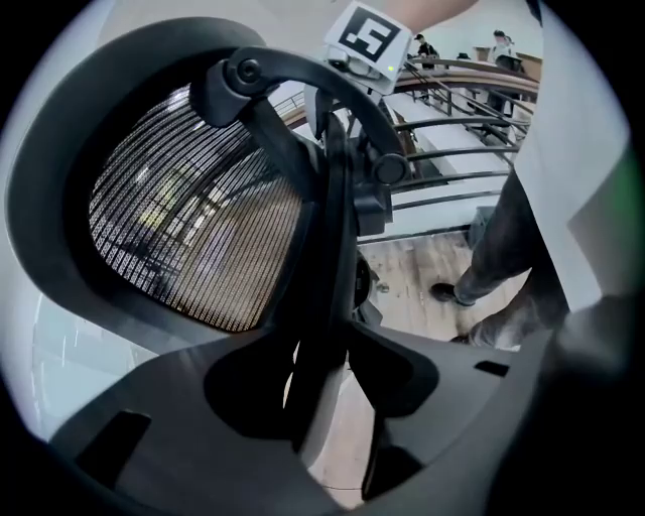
depth at point (437, 257) - 37.3 inches
point (447, 272) distance from lens - 34.3 inches
depth reading for point (436, 306) - 32.5 inches
point (436, 306) to point (447, 270) dist - 10.6 inches
